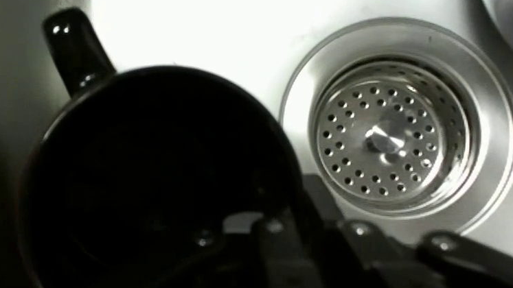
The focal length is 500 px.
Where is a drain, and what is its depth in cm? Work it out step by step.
Position in the image: (400, 119)
Edge pixels: (325, 40), (488, 213)
Size in the image = sqrt((488 - 325)^2 + (213 - 40)^2) = 238 px
Physical size: about 12.7 cm
Distance from the camera = focal length * physical size / size in the image = 500 * 12.7 / 238 = 26.7 cm
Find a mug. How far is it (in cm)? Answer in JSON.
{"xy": [163, 155], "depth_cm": 19.3}
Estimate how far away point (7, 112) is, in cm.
24.3
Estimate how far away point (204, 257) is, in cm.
11.3
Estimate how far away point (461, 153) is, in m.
0.27
